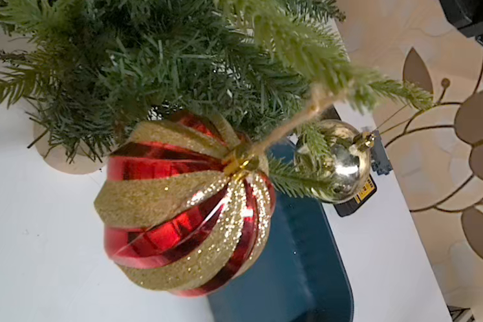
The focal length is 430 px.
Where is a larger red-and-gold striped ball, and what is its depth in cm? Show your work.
Pixel: (187, 198)
Edge pixels: (101, 187), (270, 219)
Size in the image = sqrt((270 - 101)^2 + (219 - 187)^2) = 172 px
Real size ≈ 6.8 cm
Distance from the camera = focal length * real size / size in the image = 430 * 6.8 / 172 = 17.0 cm
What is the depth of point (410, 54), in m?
0.827
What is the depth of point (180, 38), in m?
0.248
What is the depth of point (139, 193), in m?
0.160
